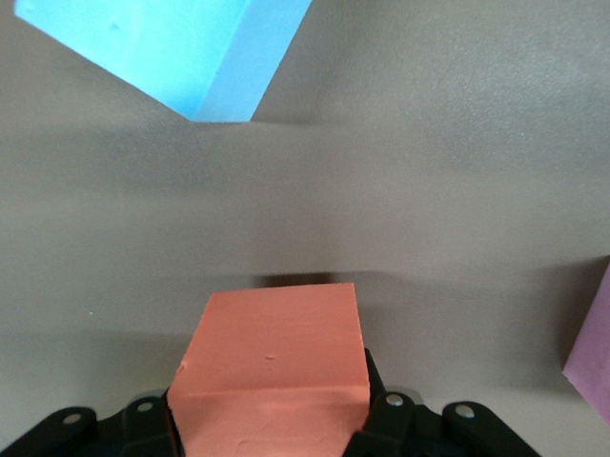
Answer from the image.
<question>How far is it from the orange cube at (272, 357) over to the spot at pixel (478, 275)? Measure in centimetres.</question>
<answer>~10.7 centimetres</answer>
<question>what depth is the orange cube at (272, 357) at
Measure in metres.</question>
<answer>~0.117 metres</answer>
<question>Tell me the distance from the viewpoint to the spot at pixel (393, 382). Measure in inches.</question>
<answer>~7.5 inches</answer>
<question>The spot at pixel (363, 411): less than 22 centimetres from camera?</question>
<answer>Yes</answer>
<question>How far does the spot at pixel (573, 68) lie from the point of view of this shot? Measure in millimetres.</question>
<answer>~143 millimetres</answer>
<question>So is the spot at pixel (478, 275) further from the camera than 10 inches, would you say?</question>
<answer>No</answer>
